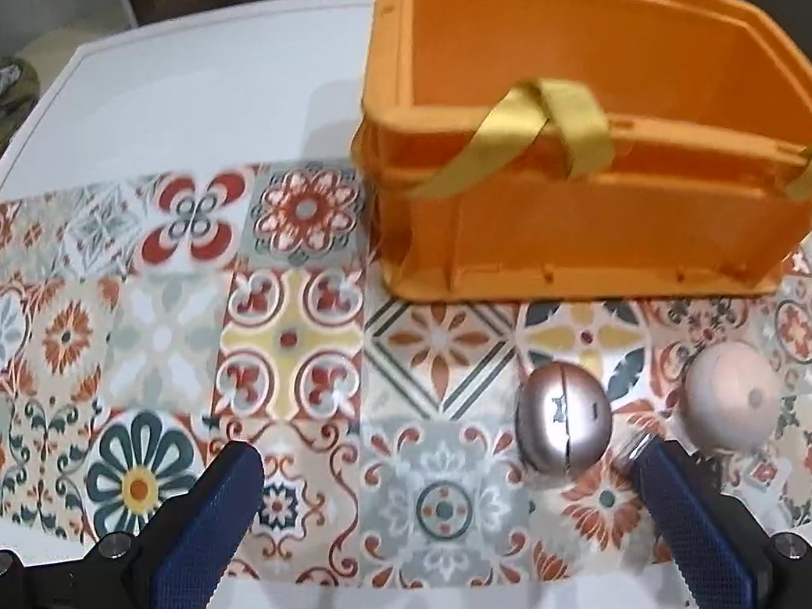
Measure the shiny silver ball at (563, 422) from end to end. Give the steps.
Actual span ≈ 6.2 cm
Edge pixels: (563, 362), (563, 478)
Span in pixels = 478 − 362 = 116 px
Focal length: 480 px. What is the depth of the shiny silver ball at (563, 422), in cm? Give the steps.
Depth = focal length × actual span ÷ span in pixels = 480 × 6.2 ÷ 116 = 25.7 cm
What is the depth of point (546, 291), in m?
0.29
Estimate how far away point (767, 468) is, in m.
0.26
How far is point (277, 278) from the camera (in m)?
0.30
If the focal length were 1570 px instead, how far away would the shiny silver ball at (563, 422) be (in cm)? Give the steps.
Depth = focal length × actual span ÷ span in pixels = 1570 × 6.2 ÷ 116 = 83.9 cm
